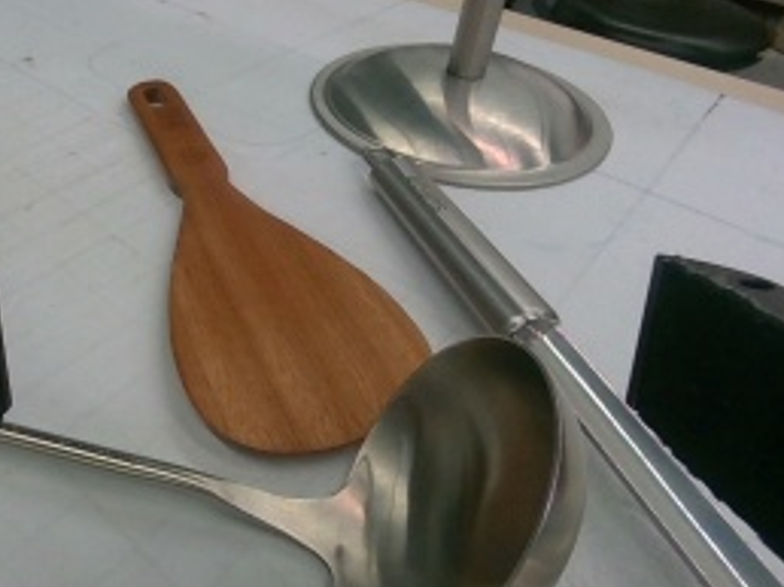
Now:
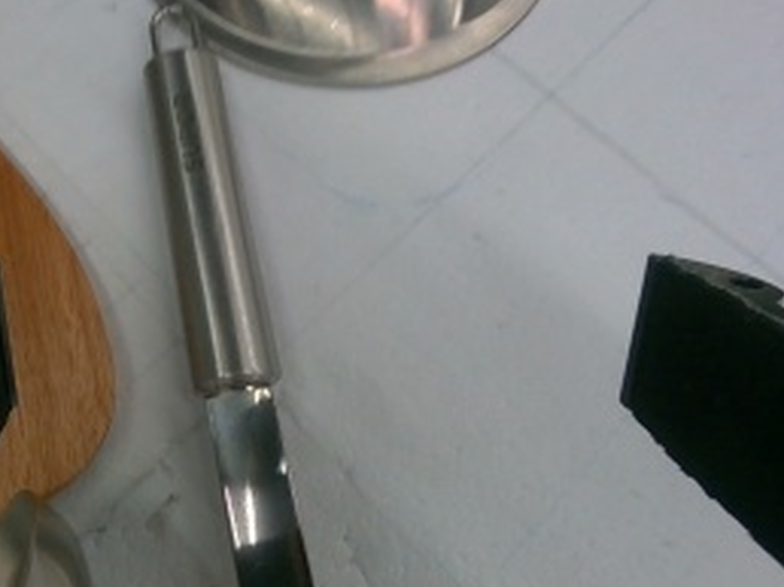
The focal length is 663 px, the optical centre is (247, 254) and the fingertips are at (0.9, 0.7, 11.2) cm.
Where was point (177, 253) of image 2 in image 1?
[439, 267]
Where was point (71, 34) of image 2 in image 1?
[300, 165]
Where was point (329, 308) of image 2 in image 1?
[562, 298]
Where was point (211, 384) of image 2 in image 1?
[507, 327]
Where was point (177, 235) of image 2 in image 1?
[435, 256]
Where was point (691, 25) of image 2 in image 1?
[716, 157]
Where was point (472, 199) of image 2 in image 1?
[626, 244]
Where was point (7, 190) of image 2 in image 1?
[291, 238]
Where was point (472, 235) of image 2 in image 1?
[638, 263]
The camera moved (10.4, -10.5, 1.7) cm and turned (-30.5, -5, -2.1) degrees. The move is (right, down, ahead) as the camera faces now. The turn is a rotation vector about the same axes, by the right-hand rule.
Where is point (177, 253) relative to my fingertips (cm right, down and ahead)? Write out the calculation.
In image 1: (439, 267)
Lens distortion: small
With the camera's turn undone = (439, 267) rotated by (30.5, 5, 2.1) degrees = (545, -115)
Shift in x = 545 - 177 = 368 px
Pixels from centre = 545 - 247 = 298 px
Depth = (focal length × move right - pixels from centre × move ahead) / shift = (663 × 10.4 - 298 × 1.7) / 368 = (6895.2 - 506.6) / 368 = 6388.6 / 368 = 17.4 cm
Right of the camera = (x - centre x) × depth / focal length = (177 - 247) × 17.4 / 663 = -1.8 cm
Down from the camera = (y - centre y) × depth / focal length = (253 - 254) × 17.4 / 663 = 0.0 cm
Offset = (right, down, depth) - fingertips = (-1.8, 0.0, 17.4) - (0.9, 0.7, 11.2) = (-2.7, -0.7, 6.2) cm
Is that point where the fingertips would close? no
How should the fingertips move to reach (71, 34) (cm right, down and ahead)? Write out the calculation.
In image 1: (300, 165)
Lens distortion: small
With the camera's turn undone = (300, 165) rotated by (30.5, 5, 2.1) degrees = (394, -267)
Shift in x = 394 - 71 = 323 px
Pixels from centre = 394 - 247 = 147 px
Depth = (focal length × move right - pixels from centre × move ahead) / shift = (663 × 10.4 - 147 × 1.7) / 323 = (6895.2 - 249.9) / 323 = 6645.3 / 323 = 20.6 cm
Right of the camera = (x - centre x) × depth / focal length = (71 - 247) × 20.6 / 663 = -5.5 cm
Down from the camera = (y - centre y) × depth / focal length = (34 - 254) × 20.6 / 663 = -6.8 cm
Offset = (right, down, depth) - fingertips = (-5.5, -6.8, 20.6) - (0.9, 0.7, 11.2) = (-6.4, -7.5, 9.4) cm
Is that point where the fingertips would close? no
